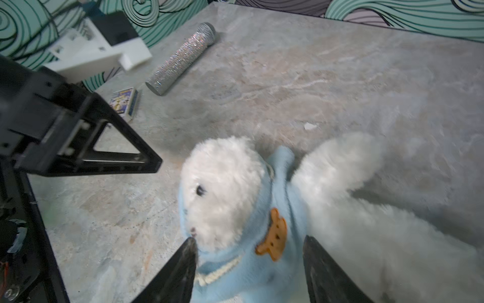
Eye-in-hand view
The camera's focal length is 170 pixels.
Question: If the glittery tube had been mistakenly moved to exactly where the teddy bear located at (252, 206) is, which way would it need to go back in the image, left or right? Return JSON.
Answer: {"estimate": "left"}

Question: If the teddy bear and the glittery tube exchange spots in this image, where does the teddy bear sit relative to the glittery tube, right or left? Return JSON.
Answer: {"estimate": "left"}

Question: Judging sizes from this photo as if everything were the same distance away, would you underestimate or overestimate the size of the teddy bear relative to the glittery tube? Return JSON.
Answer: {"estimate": "overestimate"}

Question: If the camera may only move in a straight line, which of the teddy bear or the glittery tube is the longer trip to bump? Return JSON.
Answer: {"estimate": "the glittery tube"}

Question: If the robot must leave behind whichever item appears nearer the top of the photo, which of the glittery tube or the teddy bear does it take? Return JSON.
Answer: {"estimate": "the teddy bear"}

